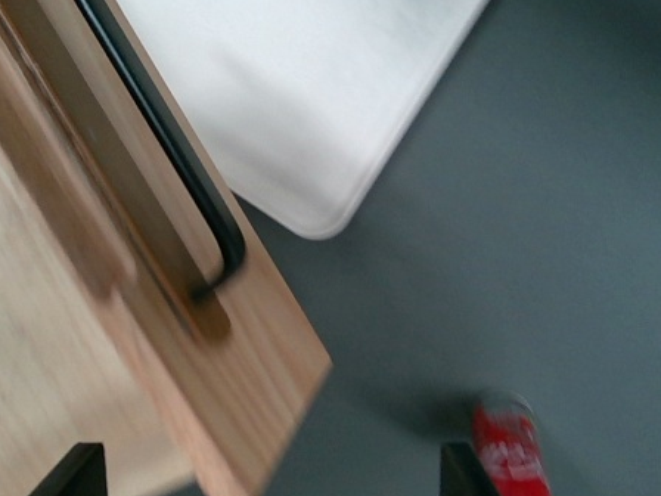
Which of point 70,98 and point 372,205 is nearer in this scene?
point 70,98

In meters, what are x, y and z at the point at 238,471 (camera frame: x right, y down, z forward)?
(-0.034, 0.083, 0.206)

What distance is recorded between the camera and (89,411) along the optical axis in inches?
11.95

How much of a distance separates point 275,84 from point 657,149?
11.65 inches

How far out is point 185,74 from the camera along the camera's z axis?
1.607 ft

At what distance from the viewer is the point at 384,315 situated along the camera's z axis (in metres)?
0.503

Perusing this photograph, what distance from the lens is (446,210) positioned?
469 mm

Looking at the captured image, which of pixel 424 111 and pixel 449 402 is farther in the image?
pixel 449 402

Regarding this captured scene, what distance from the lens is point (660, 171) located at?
42.9 cm

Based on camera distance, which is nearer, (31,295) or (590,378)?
(31,295)

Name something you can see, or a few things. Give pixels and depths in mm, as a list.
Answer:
- handle (154, 108): 199 mm

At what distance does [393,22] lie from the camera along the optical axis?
444 mm

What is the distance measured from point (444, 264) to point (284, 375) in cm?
24.2

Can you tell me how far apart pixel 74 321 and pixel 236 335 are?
0.105 metres

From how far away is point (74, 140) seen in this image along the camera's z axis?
20.1 cm

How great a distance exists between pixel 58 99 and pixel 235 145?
11.79 inches

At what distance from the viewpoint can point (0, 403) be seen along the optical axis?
323mm

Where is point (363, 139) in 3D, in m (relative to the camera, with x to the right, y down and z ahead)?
(0.027, -0.089, 0.469)
